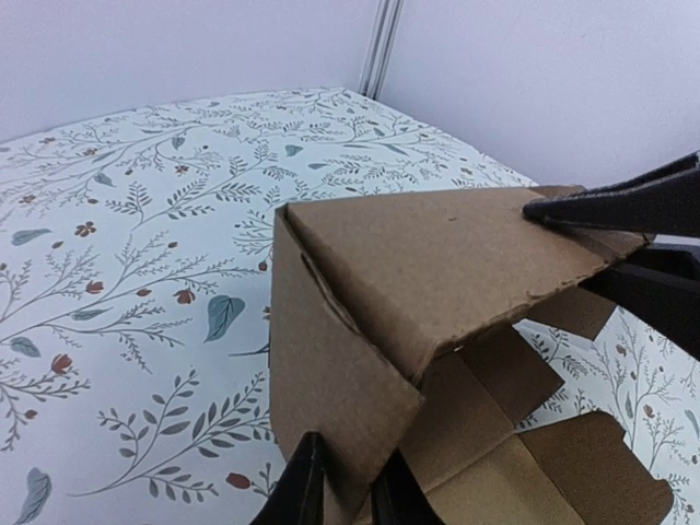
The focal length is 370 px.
What's the as-the-crow-flies distance from point (210, 39) to point (219, 361)? Answer in centimeters. Digits only.
42.9

Looking at this photo, what's the depth of point (67, 146)? Answer in centimeters. Digits only.
29.3

In terms of depth, which comes first from the camera: point (301, 148) or point (304, 349)?
point (304, 349)

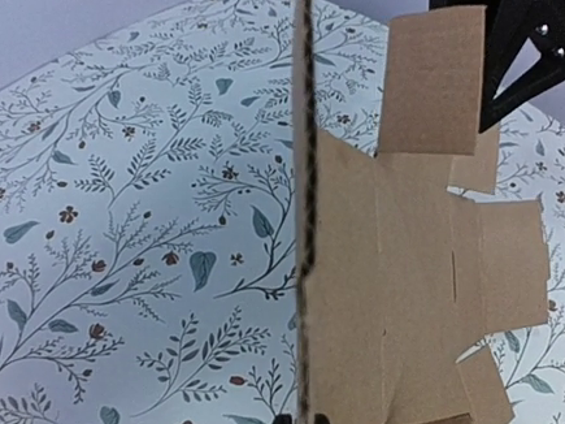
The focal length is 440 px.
What's the as-the-crow-flies distance from point (112, 303) to point (1, 347)? Answer in centimeters. Digits only.
9.0

Looking at this photo, what's the depth of point (164, 314)? Answer in centimeters. Digits only.
29.5

In terms of depth, which comes first from the camera: point (59, 362) or point (327, 125)?
point (59, 362)

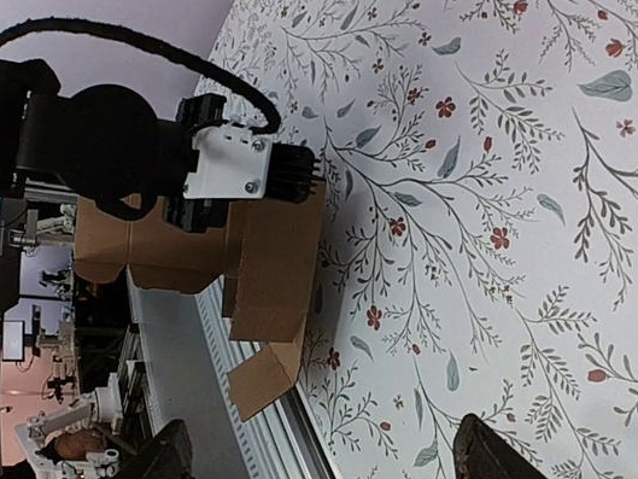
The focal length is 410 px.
What's the as-the-crow-flies distance from point (107, 255) to point (239, 334)? Answer in centimeters. Digits only.
14.4

Looking at this photo, what's the depth of point (284, 358)? Answer in centimeters. Digits only.
35.3

In terms of depth, which comes first from the camera: point (626, 93) or point (462, 296)?
point (626, 93)

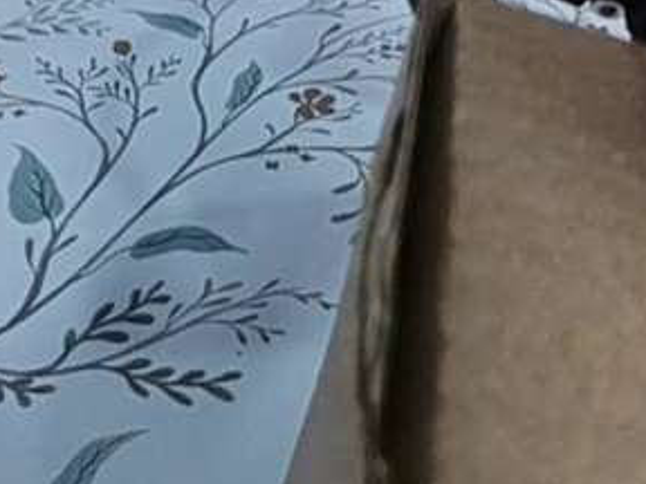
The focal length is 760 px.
What's the as-the-crow-flies distance from point (225, 108) to point (68, 187)? Answer in centimeters. Digits only.
5.7

Looking at this photo, what's the depth of point (68, 187)? Answer in centimeters. Digits only.
19.4

In terms of depth, which comes first from the camera: point (131, 375) or point (185, 126)?
point (131, 375)

